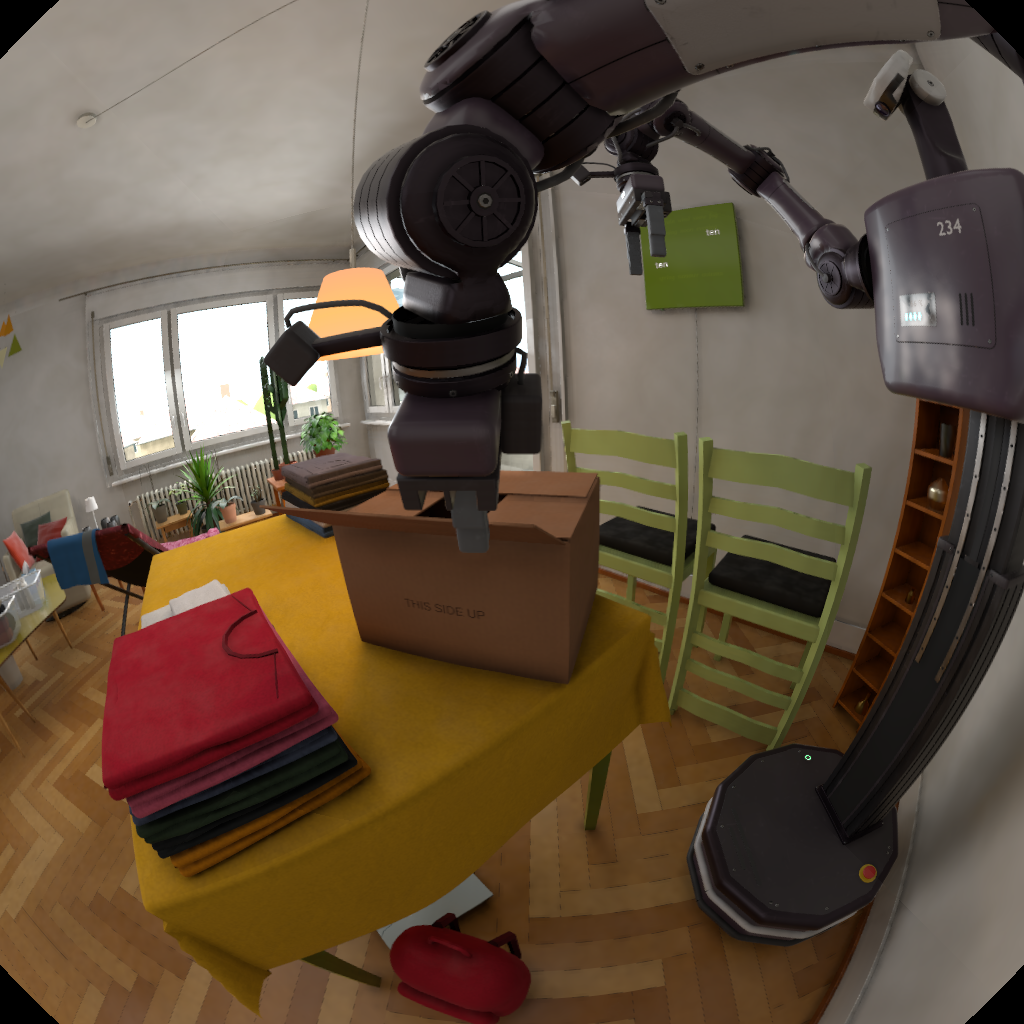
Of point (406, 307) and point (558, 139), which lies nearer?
point (558, 139)

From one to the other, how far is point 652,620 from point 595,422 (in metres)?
1.15

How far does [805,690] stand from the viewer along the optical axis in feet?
2.90

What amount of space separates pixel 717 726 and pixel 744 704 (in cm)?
16.4

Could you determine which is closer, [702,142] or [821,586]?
[702,142]

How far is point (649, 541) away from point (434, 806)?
1.11m

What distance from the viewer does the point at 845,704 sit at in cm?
104.2

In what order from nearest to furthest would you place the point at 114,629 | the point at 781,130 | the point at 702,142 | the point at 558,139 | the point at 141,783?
the point at 558,139 < the point at 141,783 < the point at 702,142 < the point at 781,130 < the point at 114,629

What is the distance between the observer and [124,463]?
250.2 centimetres

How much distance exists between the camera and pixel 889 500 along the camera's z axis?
1099 mm

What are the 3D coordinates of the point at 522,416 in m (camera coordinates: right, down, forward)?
(0.005, -0.048, 0.205)

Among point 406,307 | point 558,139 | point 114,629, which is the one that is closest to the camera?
point 558,139

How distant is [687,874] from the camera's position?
27.40 inches

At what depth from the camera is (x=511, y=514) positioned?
1.780 feet

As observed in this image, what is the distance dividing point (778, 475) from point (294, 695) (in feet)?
3.22

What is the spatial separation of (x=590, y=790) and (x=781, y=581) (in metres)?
0.77

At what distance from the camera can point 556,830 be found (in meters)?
0.90

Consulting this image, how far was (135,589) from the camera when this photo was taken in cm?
221.9

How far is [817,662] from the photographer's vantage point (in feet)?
2.80

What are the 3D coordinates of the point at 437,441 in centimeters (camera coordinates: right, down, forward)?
(-3.1, -3.0, 16.9)

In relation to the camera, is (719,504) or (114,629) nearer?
(719,504)

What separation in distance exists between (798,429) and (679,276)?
806mm

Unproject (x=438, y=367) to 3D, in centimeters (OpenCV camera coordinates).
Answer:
(-3.2, -6.4, 17.3)
